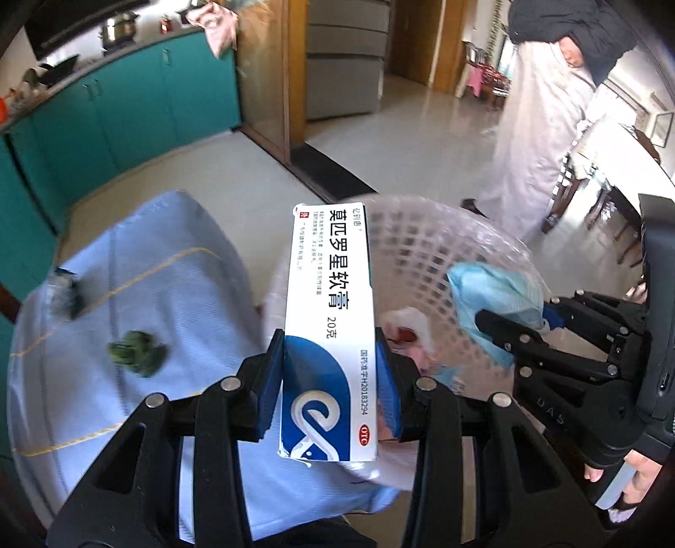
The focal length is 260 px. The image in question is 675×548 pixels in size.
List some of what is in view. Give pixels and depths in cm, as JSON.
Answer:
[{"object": "blue-clothed desk", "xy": [190, 261], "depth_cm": 26.1}]

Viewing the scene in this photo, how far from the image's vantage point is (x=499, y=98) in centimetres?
257.4

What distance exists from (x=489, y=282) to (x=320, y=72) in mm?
1689

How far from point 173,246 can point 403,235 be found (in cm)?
27.7

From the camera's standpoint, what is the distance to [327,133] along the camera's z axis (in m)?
1.471

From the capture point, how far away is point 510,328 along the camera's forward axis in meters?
0.129

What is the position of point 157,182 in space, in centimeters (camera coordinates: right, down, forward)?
(-90.8, -47.5, 111.5)

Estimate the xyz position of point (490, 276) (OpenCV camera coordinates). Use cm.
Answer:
(11.3, 0.3, 15.3)

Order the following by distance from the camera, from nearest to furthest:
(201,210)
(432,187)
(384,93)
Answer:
(201,210), (432,187), (384,93)

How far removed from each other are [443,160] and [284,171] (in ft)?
3.189

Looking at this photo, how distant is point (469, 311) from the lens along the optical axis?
0.544 ft

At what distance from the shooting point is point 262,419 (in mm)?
69

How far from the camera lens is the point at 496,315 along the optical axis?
144mm

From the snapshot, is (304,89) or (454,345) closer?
(454,345)

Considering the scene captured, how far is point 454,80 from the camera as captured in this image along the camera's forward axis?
2.762 m

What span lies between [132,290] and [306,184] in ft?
3.128

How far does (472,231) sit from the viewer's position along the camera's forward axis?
0.879 feet

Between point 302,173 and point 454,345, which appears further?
point 302,173
